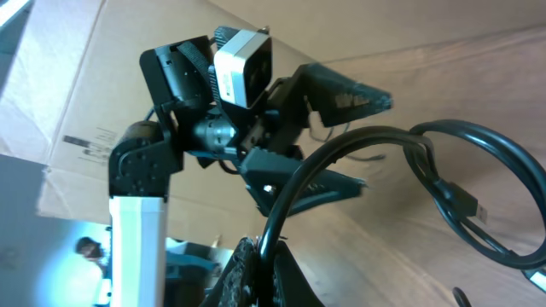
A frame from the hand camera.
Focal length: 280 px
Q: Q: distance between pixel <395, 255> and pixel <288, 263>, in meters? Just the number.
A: 0.460
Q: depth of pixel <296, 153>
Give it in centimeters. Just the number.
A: 25.5
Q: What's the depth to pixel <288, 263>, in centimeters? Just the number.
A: 7.3
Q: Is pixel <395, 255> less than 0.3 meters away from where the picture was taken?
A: No.
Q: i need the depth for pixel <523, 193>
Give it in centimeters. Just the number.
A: 33.0
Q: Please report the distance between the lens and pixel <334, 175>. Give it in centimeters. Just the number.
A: 18.1
